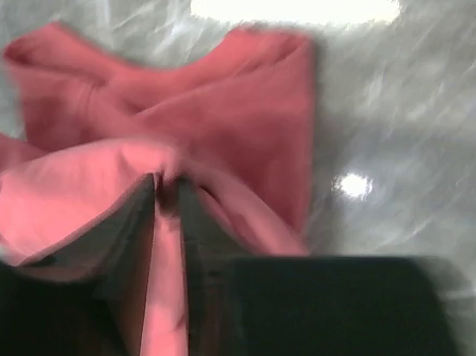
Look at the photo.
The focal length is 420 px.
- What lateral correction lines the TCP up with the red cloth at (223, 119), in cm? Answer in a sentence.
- With respect to the gripper tips, the lateral displacement of the red cloth at (223, 119) is 3 centimeters to the right.
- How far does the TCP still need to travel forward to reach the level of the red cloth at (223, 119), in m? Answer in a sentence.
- The forward distance from the fingertips along the approach axis to the red cloth at (223, 119) is 0.08 meters.
